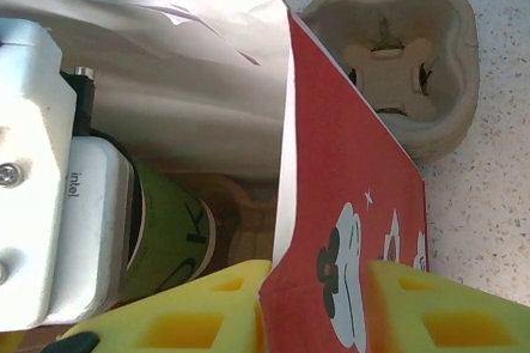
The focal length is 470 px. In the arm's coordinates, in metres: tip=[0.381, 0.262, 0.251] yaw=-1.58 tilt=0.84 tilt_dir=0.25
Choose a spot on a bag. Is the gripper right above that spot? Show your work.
Bag: at (346, 213)
Going straight down, the gripper lands at: (318, 282)
Gap right in the image ~ 0.002 m
Gap up in the image ~ 0.015 m
Image right, in the arm's axes = (cos(yaw), sin(yaw)) = (cos(-1.58), sin(-1.58)) = (-0.009, -1.000)
Image up, in the arm's axes = (-sin(yaw), cos(yaw)) = (1.000, -0.009)
Move = gap right * image right + gap up * image up = 0.002 * (-0.009, -1.000) + 0.015 * (1.000, -0.009) = (0.015, -0.002) m
Target = tip + move = (0.381, 0.262) + (0.015, -0.002) = (0.396, 0.260) m
Length of the move = sqrt(0.015**2 + (-0.002)**2) = 0.015 m
Lined up (within 0.02 m)? 0.015 < 0.02, so yes
